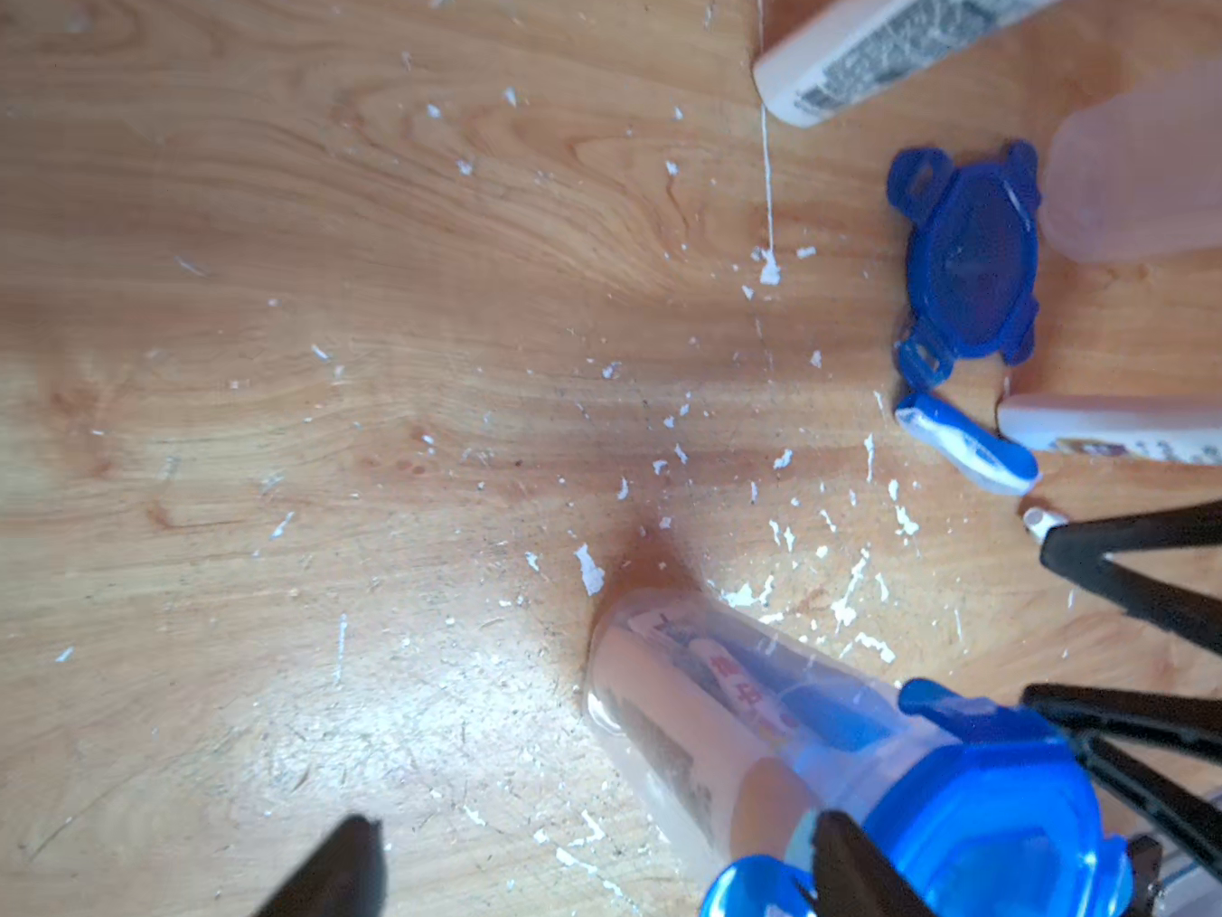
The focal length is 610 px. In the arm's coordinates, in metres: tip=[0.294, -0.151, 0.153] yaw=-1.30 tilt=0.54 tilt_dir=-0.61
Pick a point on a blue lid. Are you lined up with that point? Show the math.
Blue lid: pixel (974, 205)
Spot straight below the gripper: (434, 600)
Offset right in the image ≈ 0.254 m
Offset up in the image ≈ 0.153 m
Image right, in the arm's axes = (cos(yaw), sin(yaw)) = (cos(-1.30), sin(-1.30)) = (0.267, -0.964)
Image up, in the arm's axes = (-sin(yaw), cos(yaw)) = (0.964, 0.267)
Move = offset right × image right + offset up × image up = 0.254 × (0.267, -0.964) + 0.153 × (0.964, 0.267) = (0.215, -0.204) m
Target = tip + move = (0.294, -0.151) + (0.215, -0.204) = (0.509, -0.355) m
Length of the move = √(0.215² + (-0.204)²) = 0.296 m
Lined up (within 0.02 m)? 0.296 ≥ 0.02, so no
